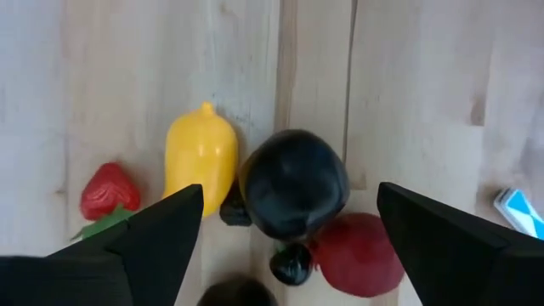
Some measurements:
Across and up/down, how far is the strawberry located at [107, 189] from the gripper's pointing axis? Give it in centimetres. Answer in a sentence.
In the gripper's frame, pointing the fingers straight at the strawberry located at [107, 189] calls for a shift of 10.5 cm left and 2.0 cm down.

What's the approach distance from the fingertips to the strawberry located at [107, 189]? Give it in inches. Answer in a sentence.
Ignoring sideways offset, the strawberry located at [107, 189] is ahead of the fingertips along the approach axis by 1.8 in.

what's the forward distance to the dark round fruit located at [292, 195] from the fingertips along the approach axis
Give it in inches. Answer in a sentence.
For the fingertips to be even with the dark round fruit located at [292, 195], the arm must advance 0.6 in.

